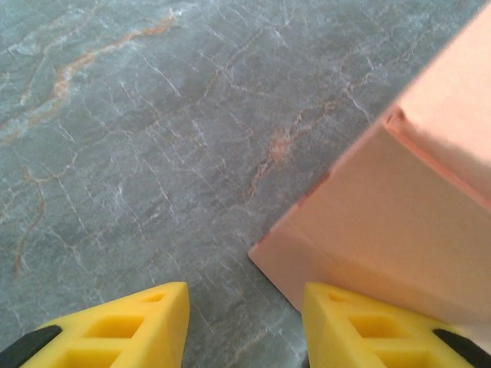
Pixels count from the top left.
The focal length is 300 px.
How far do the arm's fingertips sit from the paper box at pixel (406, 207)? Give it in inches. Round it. About 2 inches from the paper box at pixel (406, 207).
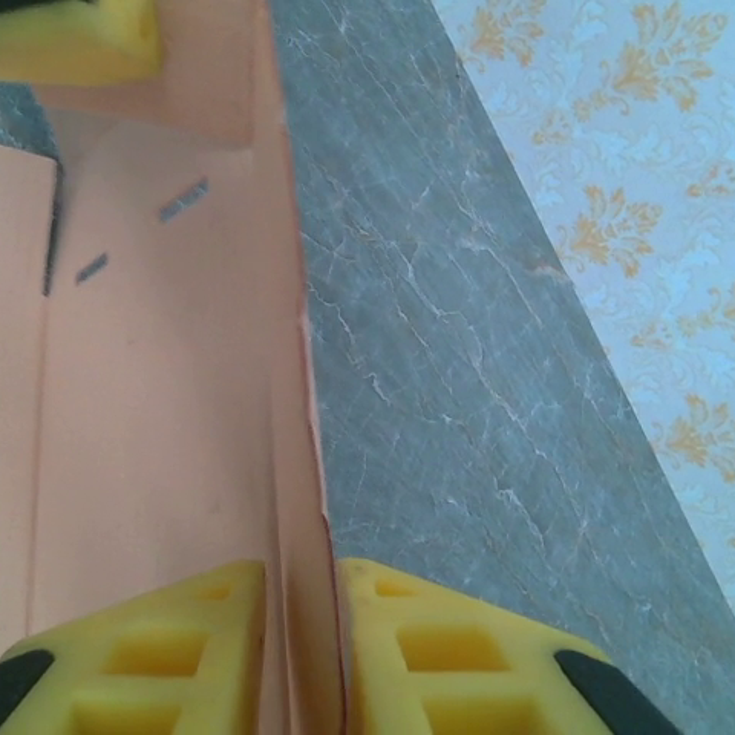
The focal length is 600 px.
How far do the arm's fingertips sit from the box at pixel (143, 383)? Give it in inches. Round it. About 3 inches from the box at pixel (143, 383).
